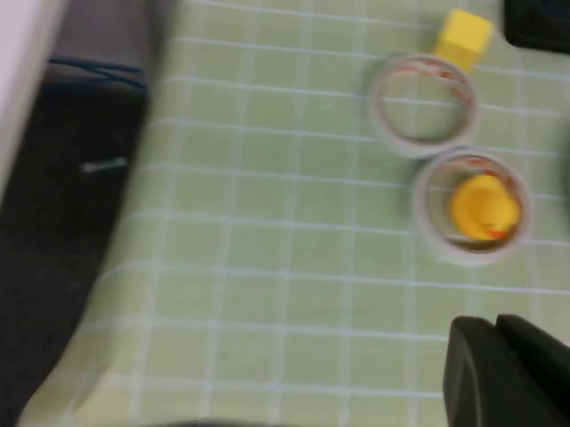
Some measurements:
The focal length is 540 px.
How far from the camera would you say the yellow duck located at [484, 205] is? 408 millimetres.
How far from the camera would you say the surface at [243, 49] is? 483 millimetres.
How far from the camera would you say the surface at [139, 259] is? 407 millimetres.
How far from the camera would you say the surface at [86, 165] is? 1298 millimetres.
